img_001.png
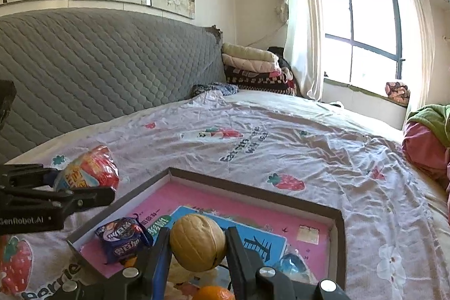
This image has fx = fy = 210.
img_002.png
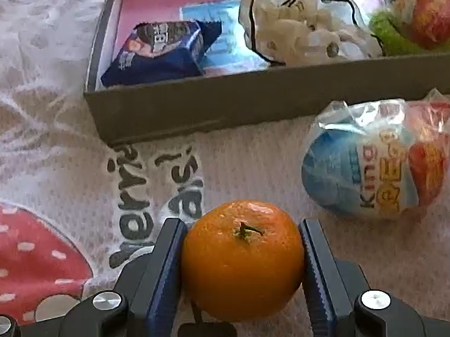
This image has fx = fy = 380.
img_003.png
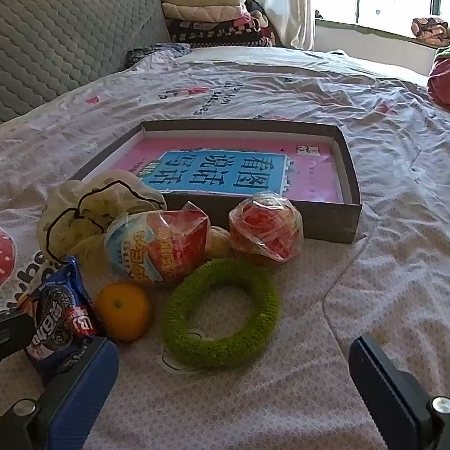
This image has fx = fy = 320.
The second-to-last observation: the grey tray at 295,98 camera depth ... 21.8 cm
